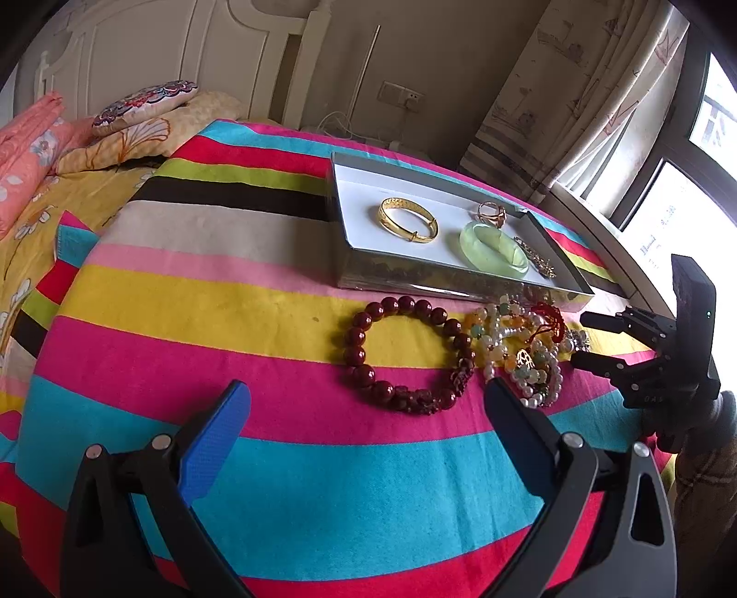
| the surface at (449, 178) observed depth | 42 cm |
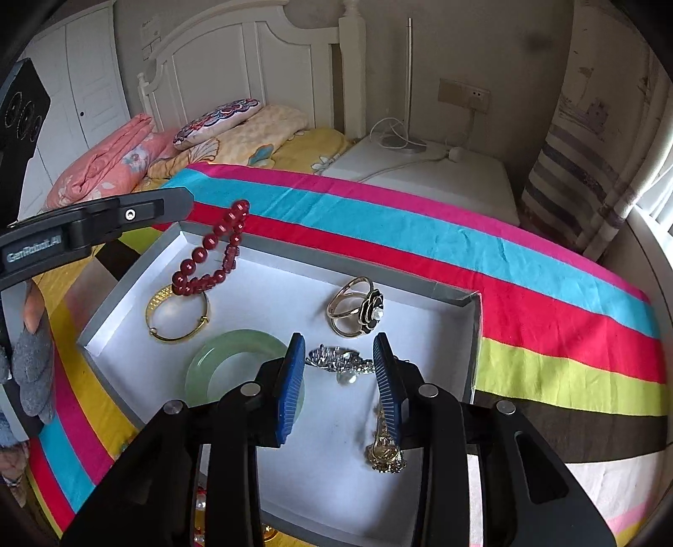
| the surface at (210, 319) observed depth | 19 cm |
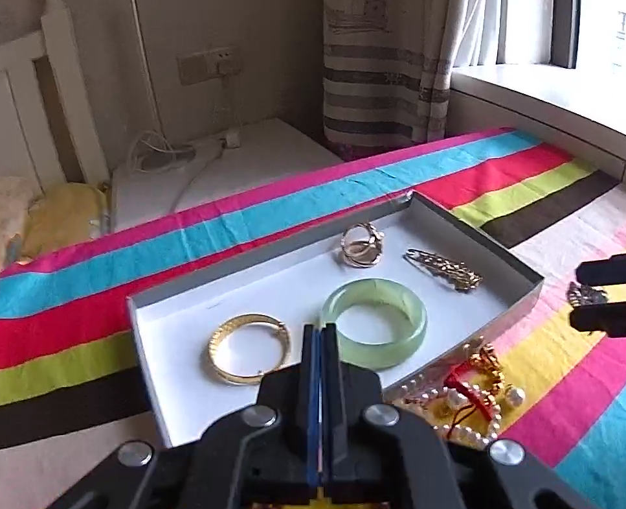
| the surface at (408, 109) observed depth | 88 cm |
